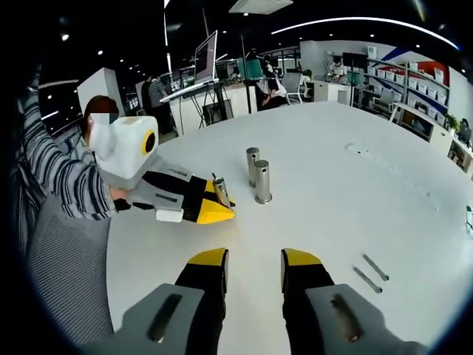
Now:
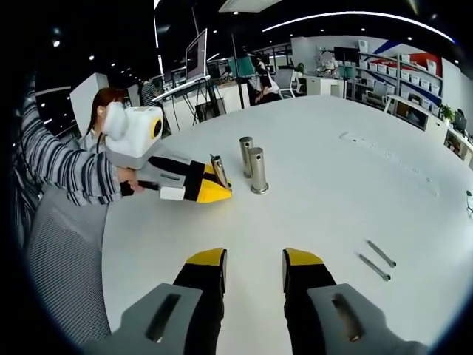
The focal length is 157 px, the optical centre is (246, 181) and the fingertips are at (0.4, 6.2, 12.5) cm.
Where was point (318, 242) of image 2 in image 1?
[317, 253]
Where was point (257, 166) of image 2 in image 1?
[262, 178]
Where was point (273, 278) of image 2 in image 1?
[273, 281]
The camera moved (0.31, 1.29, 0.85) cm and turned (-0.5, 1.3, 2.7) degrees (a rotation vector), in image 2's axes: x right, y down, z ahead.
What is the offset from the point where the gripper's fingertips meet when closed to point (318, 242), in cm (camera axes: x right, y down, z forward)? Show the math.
Match in image 1: (317, 253)
Lens distortion: too large to triangulate
Depth by eye ≈ 15.3 cm
Right of the camera ≈ 8.2 cm
Down from the camera ≈ 7.0 cm
From the fingertips = (right, down, depth) - fingertips = (8.2, 7.0, 15.3) - (0.4, 6.2, 12.5) = (7.8, 0.8, 2.8) cm
If I closed now, would that point be between the fingertips? no
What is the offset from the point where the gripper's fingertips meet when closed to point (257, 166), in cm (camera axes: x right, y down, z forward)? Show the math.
Match in image 1: (262, 178)
Lens distortion: small
Corrected for the turn = (262, 178) rotated by (0.5, -1.3, -2.7) degrees = (258, 176)
Shift in y = 176 - 166 = 10 px
Pixels from centre = 176 - 181 = -5 px
Depth = (focal length × move down - pixels from centre × move ahead) / shift = (157 × 1.29 - (-5) × 0.85) / 10 = (202.53 - (-4.25)) / 10 = 206.78 / 10 = 20.7 cm
Right of the camera = (x - centre x) × depth / focal length = (257 - 246) × 20.7 / 157 = 1.5 cm
Down from the camera = (y - centre y) × depth / focal length = (166 - 181) × 20.7 / 157 = -2.0 cm
From the fingertips = (right, down, depth) - fingertips = (1.5, -2.0, 20.7) - (0.4, 6.2, 12.5) = (1.1, -8.2, 8.2) cm
If I closed now, would that point be between the fingertips? no
